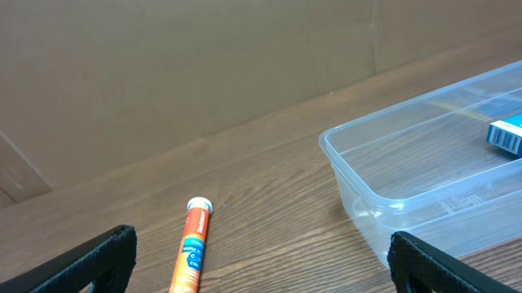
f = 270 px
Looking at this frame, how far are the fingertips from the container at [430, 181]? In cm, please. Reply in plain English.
roughly 29.6 cm
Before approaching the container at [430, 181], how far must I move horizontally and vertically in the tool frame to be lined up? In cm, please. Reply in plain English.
You'd move 20.0 cm to the right and 10.2 cm down.
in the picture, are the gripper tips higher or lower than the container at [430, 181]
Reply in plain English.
In the picture, the gripper tips appear lower than the container at [430, 181].
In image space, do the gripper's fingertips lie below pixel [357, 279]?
No.
